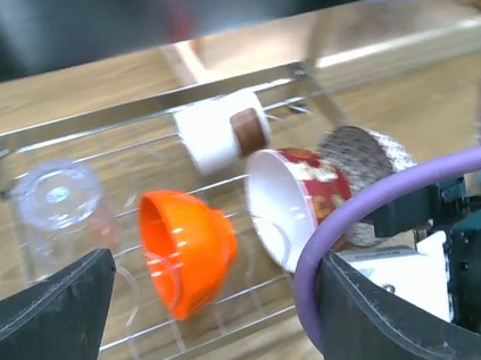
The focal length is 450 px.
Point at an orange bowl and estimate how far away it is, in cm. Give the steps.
Pixel: (190, 241)
Endpoints: (176, 192), (204, 304)
Apparent size = sqrt((204 - 176)^2 + (304 - 192)^2) = 115 px
Physical size: about 9.4 cm
Distance = focal length * physical size / apparent size = 450 * 9.4 / 115 = 36.8 cm
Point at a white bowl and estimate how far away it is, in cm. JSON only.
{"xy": [278, 199], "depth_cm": 43.0}
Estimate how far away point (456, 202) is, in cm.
26.1
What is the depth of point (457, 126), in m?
0.618
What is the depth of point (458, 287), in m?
0.225
